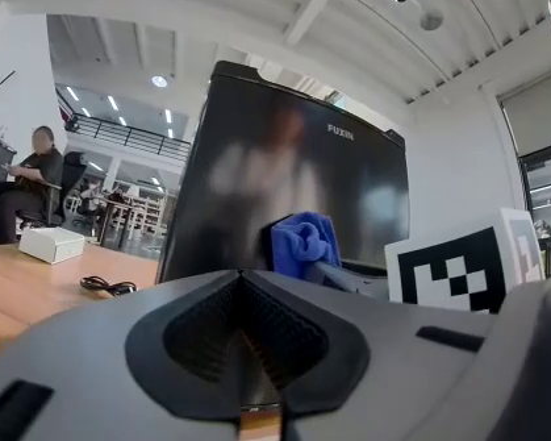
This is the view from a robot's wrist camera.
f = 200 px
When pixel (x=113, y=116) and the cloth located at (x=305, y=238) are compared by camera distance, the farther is pixel (x=113, y=116).
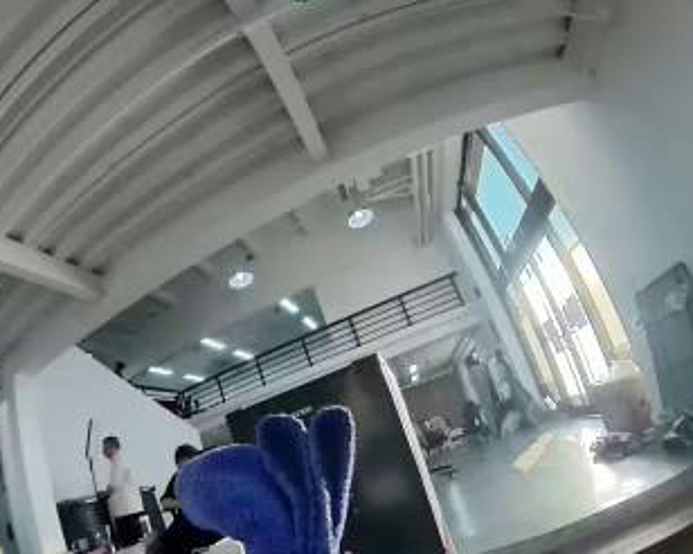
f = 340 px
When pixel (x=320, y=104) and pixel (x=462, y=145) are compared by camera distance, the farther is pixel (x=462, y=145).
